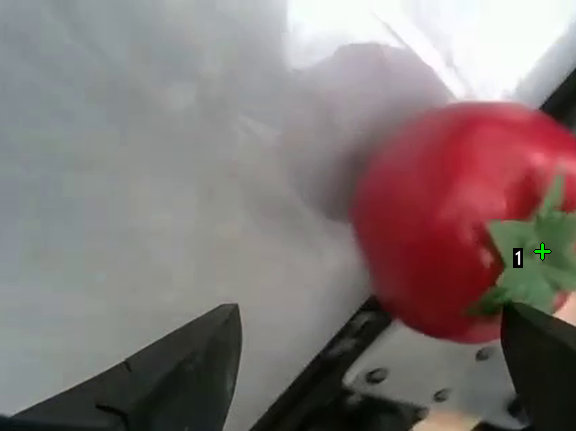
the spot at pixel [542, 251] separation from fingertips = 4.9 cm.
